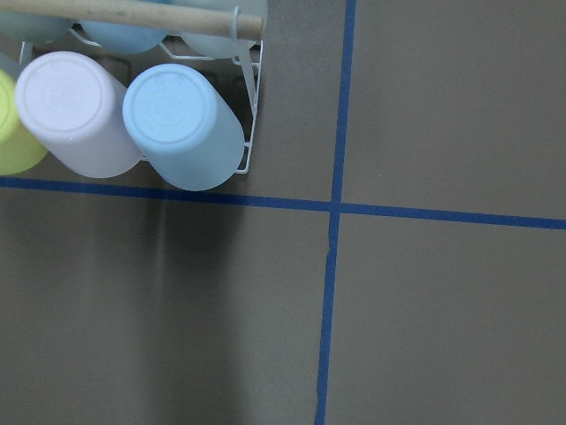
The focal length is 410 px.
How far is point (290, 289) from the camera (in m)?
0.399
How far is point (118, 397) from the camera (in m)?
0.392
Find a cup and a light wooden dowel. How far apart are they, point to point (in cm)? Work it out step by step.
Cup: at (179, 121), depth ≈ 24.1 cm
Light wooden dowel: at (173, 18), depth ≈ 23.1 cm
Gap across the image ≈ 5.6 cm
Depth gap = 24.1 − 23.1 = 1.0 cm
Total distance = √(gap across the image² + depth gap²) = √(5.6² + 1.0²) = 5.7 cm
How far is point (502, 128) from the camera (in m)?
0.411
